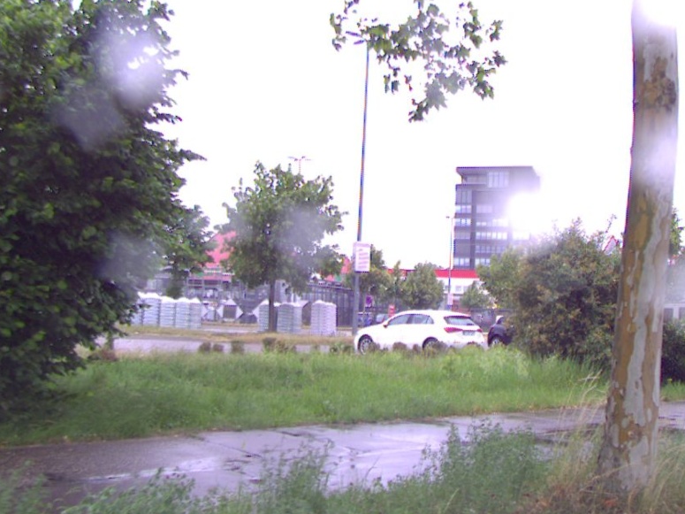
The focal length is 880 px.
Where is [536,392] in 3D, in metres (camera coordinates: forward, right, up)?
(14.89, 3.34, -2.25)

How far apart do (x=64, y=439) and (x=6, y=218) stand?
7.36 ft

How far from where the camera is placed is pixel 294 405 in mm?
13174

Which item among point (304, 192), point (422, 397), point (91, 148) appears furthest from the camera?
point (304, 192)

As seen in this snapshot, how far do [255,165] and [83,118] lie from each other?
1139 inches

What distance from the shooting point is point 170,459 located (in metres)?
8.24

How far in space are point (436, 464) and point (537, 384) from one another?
8581 millimetres

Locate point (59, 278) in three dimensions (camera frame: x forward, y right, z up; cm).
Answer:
(926, -292, -23)

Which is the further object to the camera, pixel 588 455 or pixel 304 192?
pixel 304 192

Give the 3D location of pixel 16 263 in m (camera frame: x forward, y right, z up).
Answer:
(8.62, -3.13, -0.07)

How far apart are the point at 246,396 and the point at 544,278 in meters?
8.75

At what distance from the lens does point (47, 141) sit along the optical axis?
8988 millimetres

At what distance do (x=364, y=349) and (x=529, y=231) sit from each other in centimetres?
555

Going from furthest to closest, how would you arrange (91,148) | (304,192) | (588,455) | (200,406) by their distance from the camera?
(304,192) > (200,406) > (91,148) > (588,455)

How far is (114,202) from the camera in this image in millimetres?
9464

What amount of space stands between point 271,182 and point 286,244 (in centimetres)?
268

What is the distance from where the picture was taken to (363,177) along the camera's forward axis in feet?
123

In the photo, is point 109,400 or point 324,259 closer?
point 109,400

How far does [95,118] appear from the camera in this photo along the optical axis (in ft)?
31.8

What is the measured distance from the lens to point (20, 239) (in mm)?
9489

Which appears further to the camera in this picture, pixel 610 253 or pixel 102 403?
pixel 610 253

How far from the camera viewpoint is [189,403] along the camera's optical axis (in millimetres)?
11347

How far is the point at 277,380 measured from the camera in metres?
15.0
